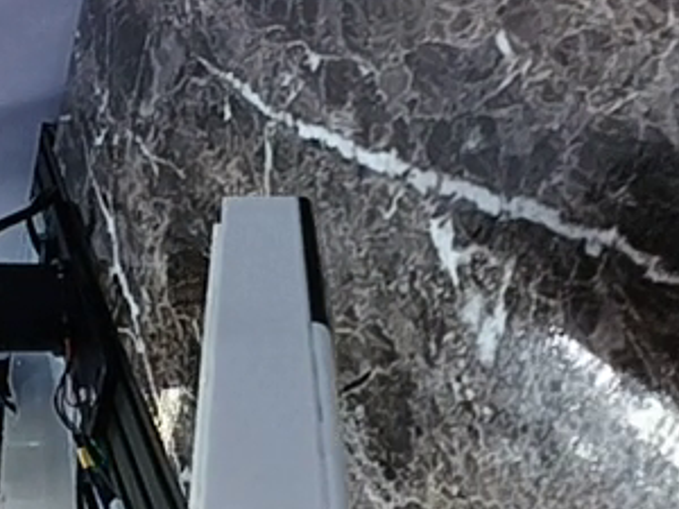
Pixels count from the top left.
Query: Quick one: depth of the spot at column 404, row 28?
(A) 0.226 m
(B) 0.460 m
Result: (A)
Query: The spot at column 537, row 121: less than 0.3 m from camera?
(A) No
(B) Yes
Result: (B)
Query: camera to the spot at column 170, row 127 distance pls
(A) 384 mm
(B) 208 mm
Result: (A)
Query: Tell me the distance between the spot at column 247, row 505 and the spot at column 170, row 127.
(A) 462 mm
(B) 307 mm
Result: (B)
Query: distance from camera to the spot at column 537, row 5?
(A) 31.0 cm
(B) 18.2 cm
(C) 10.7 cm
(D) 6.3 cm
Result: (B)
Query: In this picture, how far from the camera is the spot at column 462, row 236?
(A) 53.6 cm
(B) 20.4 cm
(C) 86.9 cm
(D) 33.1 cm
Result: (B)
